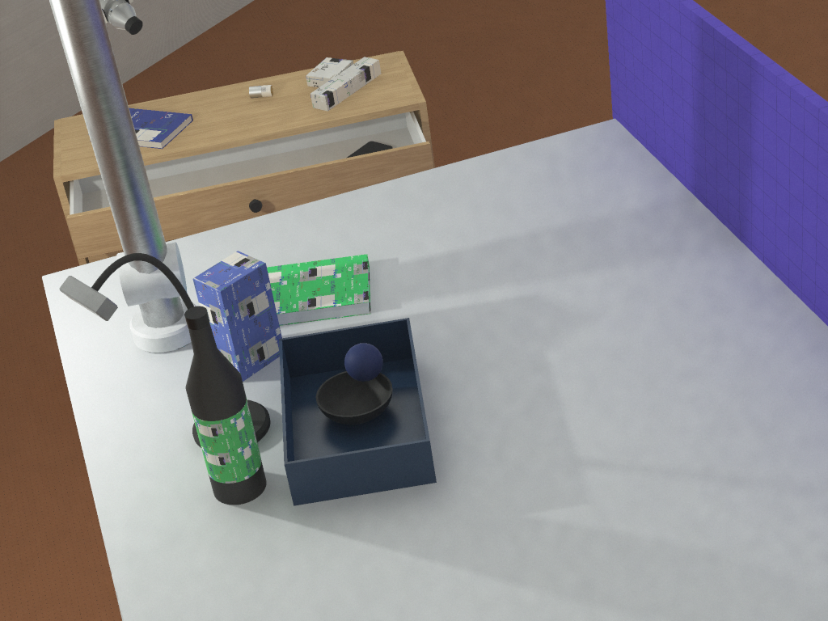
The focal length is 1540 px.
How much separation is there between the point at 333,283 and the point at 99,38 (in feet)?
1.95

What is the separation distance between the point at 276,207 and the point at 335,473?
1229 millimetres

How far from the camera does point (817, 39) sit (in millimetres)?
4723

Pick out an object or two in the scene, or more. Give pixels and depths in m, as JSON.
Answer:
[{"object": "box", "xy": [241, 311], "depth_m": 2.337}, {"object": "book", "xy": [321, 289], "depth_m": 2.531}]

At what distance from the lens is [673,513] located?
6.641ft

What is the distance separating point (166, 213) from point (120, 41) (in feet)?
6.63

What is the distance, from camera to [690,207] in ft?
8.66

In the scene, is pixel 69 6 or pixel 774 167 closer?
pixel 69 6

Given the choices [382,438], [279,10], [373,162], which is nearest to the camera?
[382,438]

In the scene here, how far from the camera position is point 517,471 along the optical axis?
83.98 inches

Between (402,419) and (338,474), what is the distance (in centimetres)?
18.2

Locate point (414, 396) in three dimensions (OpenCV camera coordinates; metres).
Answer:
(0.001, 0.128, 2.297)

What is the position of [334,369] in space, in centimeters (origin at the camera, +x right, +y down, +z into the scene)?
(-12.2, 9.1, 237.6)

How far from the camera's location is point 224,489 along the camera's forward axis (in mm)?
2138

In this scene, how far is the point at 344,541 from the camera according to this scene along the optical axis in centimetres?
206.1

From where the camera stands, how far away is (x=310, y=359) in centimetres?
236.1

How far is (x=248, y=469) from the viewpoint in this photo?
2.13 m

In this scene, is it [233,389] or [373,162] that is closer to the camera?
[233,389]
